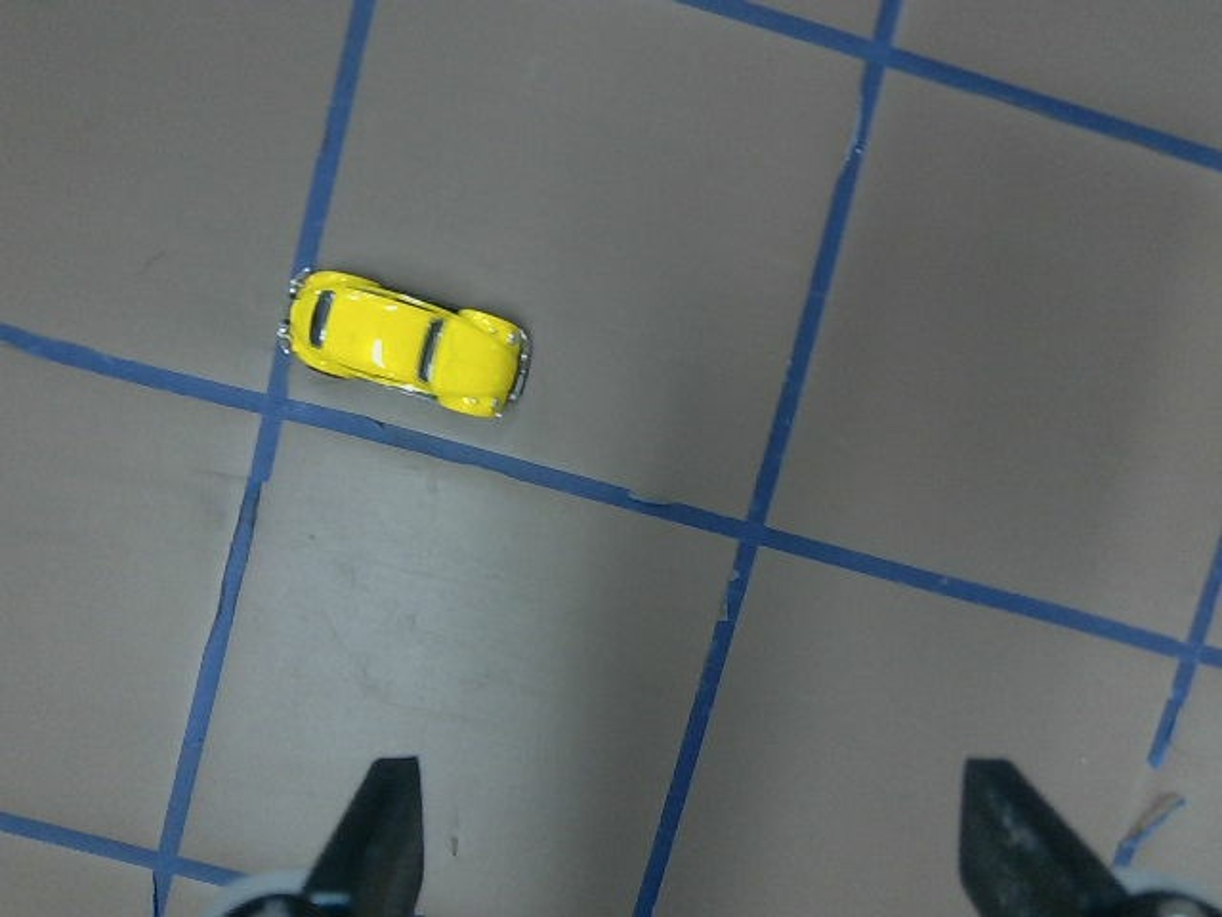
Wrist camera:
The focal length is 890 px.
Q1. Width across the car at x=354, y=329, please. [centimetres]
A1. 4.2

